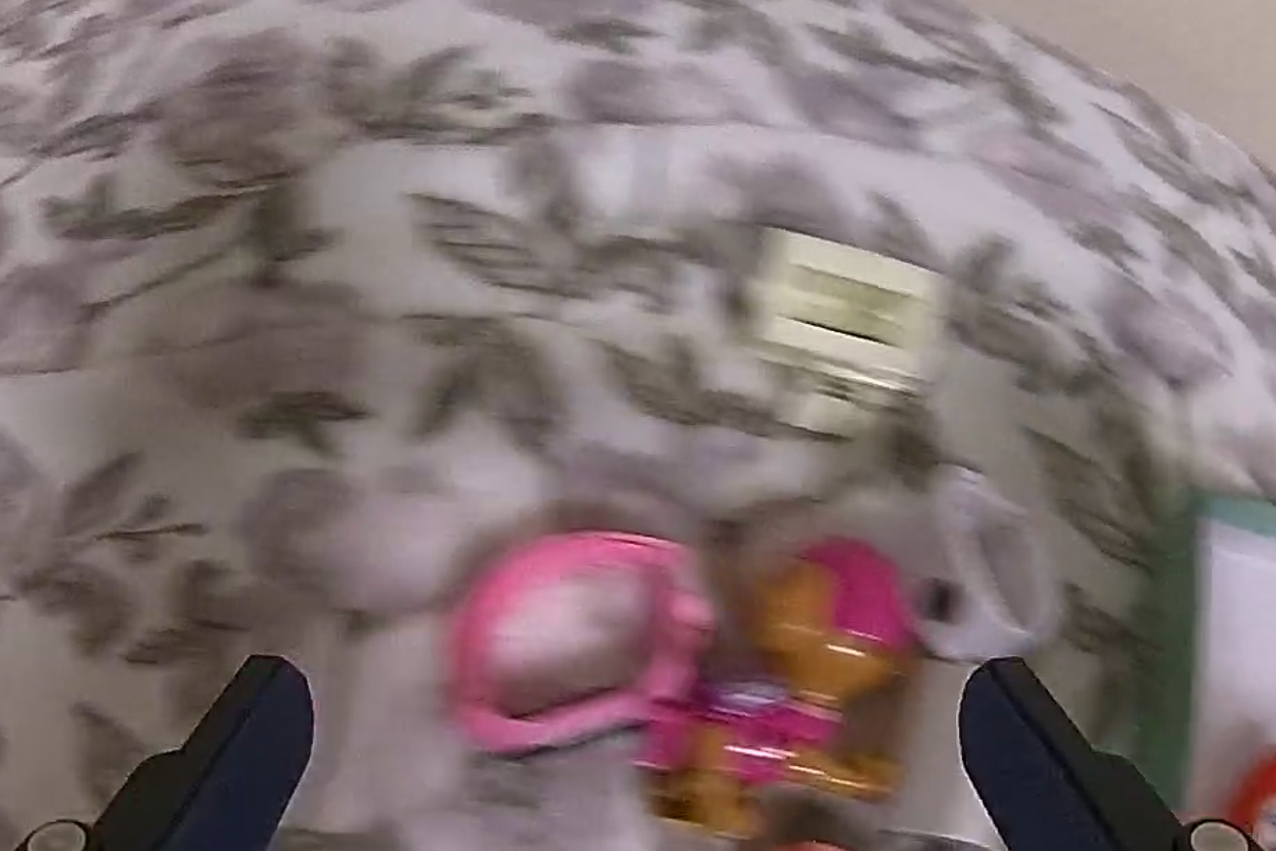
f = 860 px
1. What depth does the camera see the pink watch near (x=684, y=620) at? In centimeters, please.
Its depth is about 20.5 centimeters.
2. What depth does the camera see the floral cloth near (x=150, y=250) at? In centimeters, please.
Its depth is about 24.4 centimeters.
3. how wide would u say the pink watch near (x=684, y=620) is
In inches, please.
Probably around 2.5 inches.
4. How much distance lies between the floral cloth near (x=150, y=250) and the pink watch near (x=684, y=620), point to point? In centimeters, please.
Somewhere around 20.3 centimeters.
